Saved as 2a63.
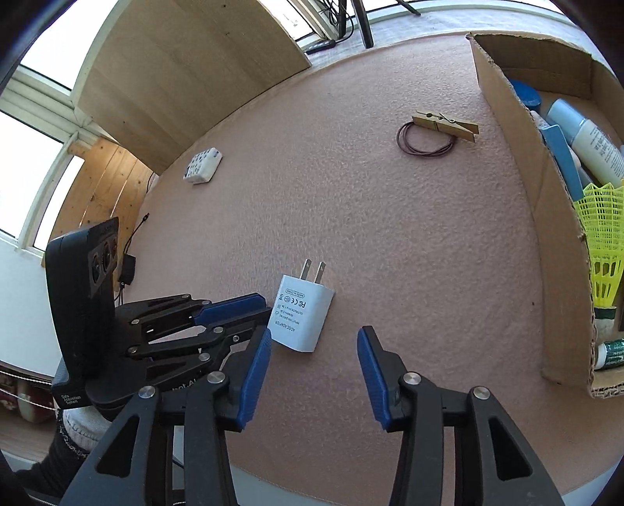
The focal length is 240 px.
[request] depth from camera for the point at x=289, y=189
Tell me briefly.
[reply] Looks like 23.2 centimeters.
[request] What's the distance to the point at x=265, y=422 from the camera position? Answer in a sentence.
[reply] It's 17.1 centimeters away.
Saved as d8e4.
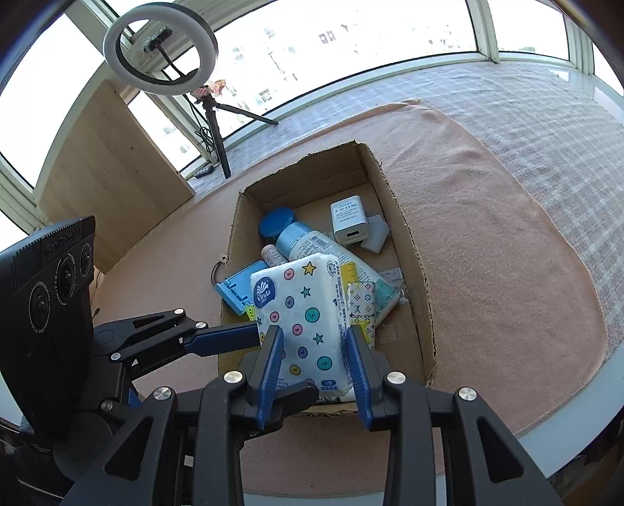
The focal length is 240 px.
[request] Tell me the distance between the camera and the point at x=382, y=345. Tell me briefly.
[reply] Depth: 19.5 centimeters.
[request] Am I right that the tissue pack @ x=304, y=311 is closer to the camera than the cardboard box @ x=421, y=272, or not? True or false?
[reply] True.
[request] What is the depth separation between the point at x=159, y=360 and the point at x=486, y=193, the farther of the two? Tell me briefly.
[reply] Approximately 9.8 centimeters.
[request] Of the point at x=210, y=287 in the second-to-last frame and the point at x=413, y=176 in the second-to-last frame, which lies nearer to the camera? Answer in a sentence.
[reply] The closer one is the point at x=413, y=176 in the second-to-last frame.
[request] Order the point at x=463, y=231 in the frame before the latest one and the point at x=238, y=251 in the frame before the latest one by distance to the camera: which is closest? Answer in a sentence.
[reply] The closer one is the point at x=463, y=231 in the frame before the latest one.
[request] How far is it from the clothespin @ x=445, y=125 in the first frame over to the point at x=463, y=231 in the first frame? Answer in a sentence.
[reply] That's roughly 9.1 centimeters.
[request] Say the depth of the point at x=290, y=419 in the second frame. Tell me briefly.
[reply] Maybe 20.2 centimeters.
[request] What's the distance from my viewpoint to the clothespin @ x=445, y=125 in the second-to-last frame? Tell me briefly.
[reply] Estimated at 14.5 centimeters.
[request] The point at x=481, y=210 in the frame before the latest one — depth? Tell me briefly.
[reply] About 12.9 centimeters.
